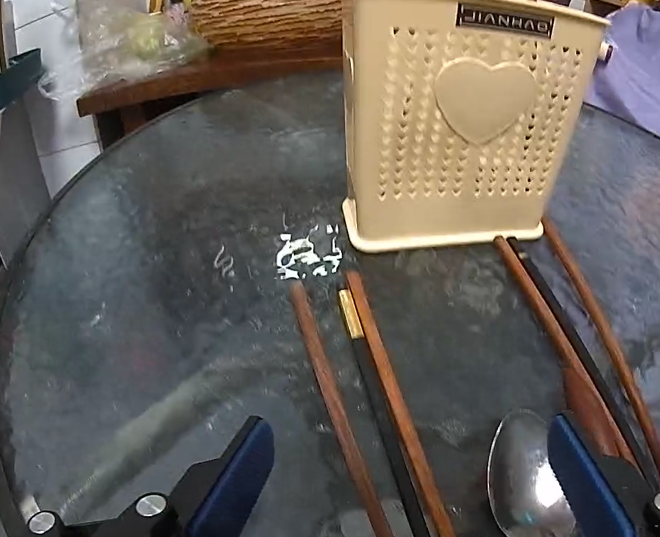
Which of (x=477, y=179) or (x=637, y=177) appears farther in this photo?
(x=637, y=177)

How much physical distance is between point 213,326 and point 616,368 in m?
0.214

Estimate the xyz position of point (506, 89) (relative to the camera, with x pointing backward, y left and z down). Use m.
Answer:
(-0.194, -0.087, -0.095)

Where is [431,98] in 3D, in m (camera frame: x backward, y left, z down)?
(-0.197, -0.047, -0.086)

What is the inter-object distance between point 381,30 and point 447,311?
0.147m

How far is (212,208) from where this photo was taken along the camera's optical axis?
312 mm

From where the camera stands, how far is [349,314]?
0.701 feet

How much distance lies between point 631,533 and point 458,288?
18.7cm

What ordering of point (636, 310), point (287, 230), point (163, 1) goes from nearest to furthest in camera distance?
point (636, 310) < point (287, 230) < point (163, 1)

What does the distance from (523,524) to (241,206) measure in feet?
0.885

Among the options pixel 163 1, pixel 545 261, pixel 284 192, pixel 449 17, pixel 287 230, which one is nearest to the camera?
pixel 449 17

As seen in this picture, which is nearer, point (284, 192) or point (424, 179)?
point (424, 179)

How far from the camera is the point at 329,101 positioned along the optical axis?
0.499 m

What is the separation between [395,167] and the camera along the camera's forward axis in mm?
227

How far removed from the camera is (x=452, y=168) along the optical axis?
0.229 m

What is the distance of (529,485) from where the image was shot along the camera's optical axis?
126 millimetres

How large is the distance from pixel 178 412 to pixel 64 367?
85 mm

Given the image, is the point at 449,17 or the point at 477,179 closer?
the point at 449,17

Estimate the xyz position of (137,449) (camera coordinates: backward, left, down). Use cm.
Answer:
(-16.7, 9.0, 7.7)

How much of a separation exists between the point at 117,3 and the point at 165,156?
27.87 inches

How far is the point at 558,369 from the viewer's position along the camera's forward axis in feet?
0.604

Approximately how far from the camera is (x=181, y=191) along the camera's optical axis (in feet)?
1.107

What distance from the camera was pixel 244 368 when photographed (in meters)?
0.199
